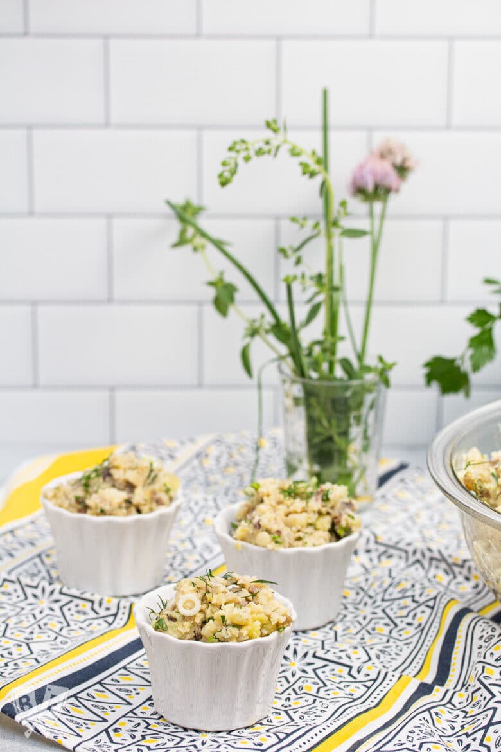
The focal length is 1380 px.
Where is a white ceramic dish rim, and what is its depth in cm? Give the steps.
Location: (198, 643)
Endpoints: (133, 617), (290, 629)
Span in pixels = sqrt((290 - 133)^2 + (629 - 617)^2) = 157 px
True span ≈ 9.1 cm
Depth = focal length * true span / span in pixels = 1380 * 9.1 / 157 = 80.0 cm
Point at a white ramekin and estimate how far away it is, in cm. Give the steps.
Location: (210, 673)
Endpoints: (144, 647), (273, 694)
Span in pixels = sqrt((273 - 144)^2 + (694 - 647)^2) = 137 px
True span ≈ 7.8 cm
Depth = focal length * true span / span in pixels = 1380 * 7.8 / 137 = 78.6 cm
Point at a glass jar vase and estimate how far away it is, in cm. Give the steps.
Location: (333, 430)
Endpoints: (282, 364), (369, 501)
Span in pixels = sqrt((369 - 282)^2 + (501 - 364)^2) = 162 px
True span ≈ 12.3 cm
Depth = focal length * true span / span in pixels = 1380 * 12.3 / 162 = 104.8 cm
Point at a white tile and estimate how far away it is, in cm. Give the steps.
Location: (191, 81)
Endpoints: (112, 81), (274, 81)
Span in pixels = 274 - 112 = 162 px
True span ≈ 13.9 cm
Depth = focal length * true span / span in pixels = 1380 * 13.9 / 162 = 118.4 cm
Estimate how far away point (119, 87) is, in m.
1.18
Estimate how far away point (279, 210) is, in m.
1.20
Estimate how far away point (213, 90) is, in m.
1.18
